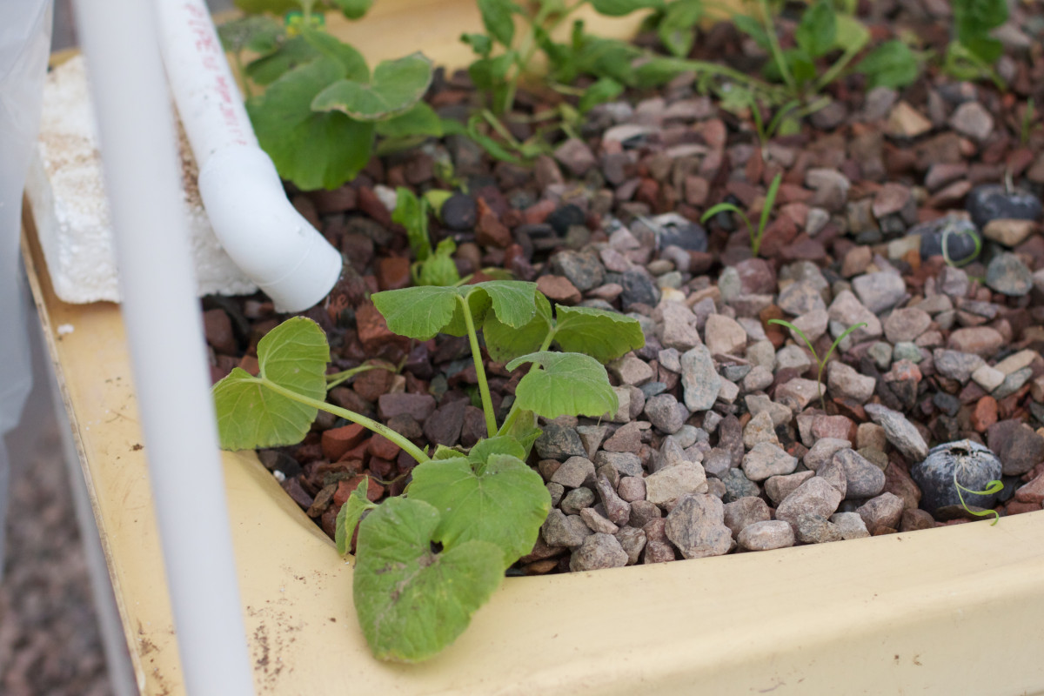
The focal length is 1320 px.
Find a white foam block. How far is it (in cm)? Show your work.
Position in the image: (87, 203)
Opposite edges: (41, 117), (199, 294)
Apparent size = √((199 - 41)² + (294 - 117)²) = 237 px
Real size ≈ 13.6 cm
Distance = focal length × real size / apparent size = 1320 × 13.6 / 237 = 75.7 cm
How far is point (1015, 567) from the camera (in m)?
0.590
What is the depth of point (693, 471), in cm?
64.9
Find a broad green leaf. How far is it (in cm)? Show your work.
Position in the image: (417, 581)
Opposite edges: (412, 500), (423, 659)
Apparent size = √((423 - 412)² + (659 - 500)²) = 159 px
Real size ≈ 6.7 cm
Distance = focal length × real size / apparent size = 1320 × 6.7 / 159 = 55.6 cm
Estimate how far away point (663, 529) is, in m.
0.630
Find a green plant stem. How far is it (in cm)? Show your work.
Position in the image: (348, 417)
Opposite edges: (256, 377), (429, 458)
Apparent size = √((429 - 256)² + (458 - 377)²) = 191 px
Real size ≈ 9.2 cm
Distance = focal length × real size / apparent size = 1320 × 9.2 / 191 = 63.6 cm
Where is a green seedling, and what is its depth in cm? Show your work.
Position in the image: (445, 485)
Opposite edges: (355, 603), (543, 297)
Apparent size = √((543 - 355)² + (603 - 297)²) = 359 px
Real size ≈ 16.0 cm
Distance = focal length × real size / apparent size = 1320 × 16.0 / 359 = 58.8 cm
